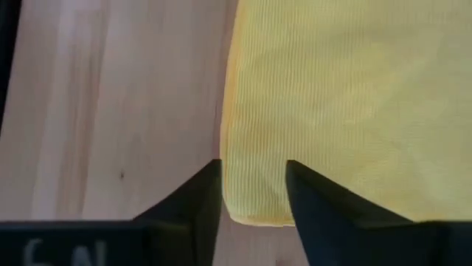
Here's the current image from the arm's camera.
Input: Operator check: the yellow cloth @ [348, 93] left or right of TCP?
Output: right
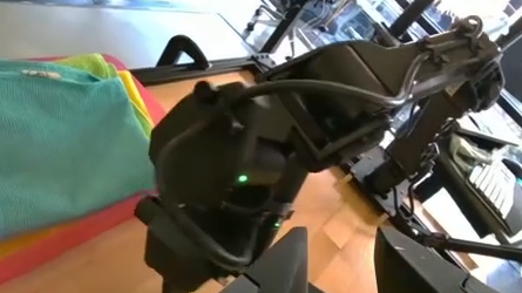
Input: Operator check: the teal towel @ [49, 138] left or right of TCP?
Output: left
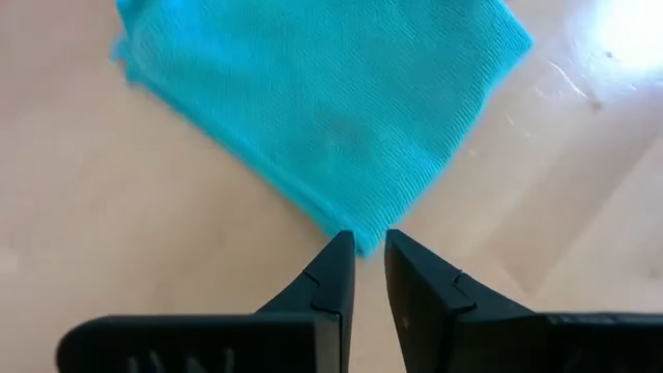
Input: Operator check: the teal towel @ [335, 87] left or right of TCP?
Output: left
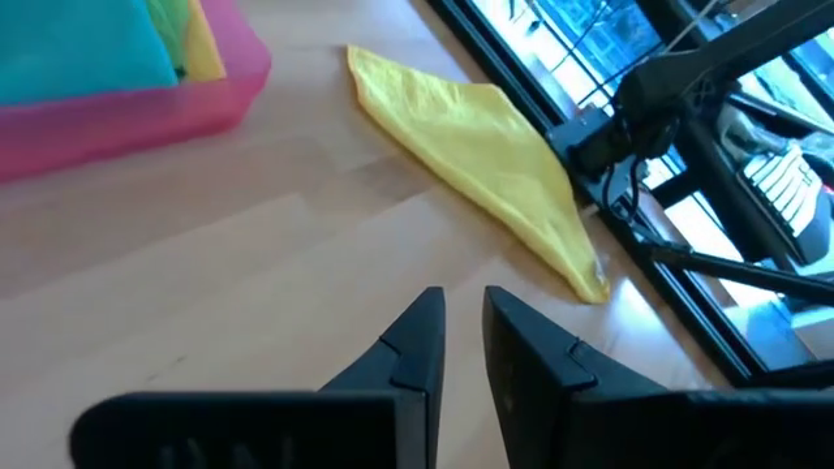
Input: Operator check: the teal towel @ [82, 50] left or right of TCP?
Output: left
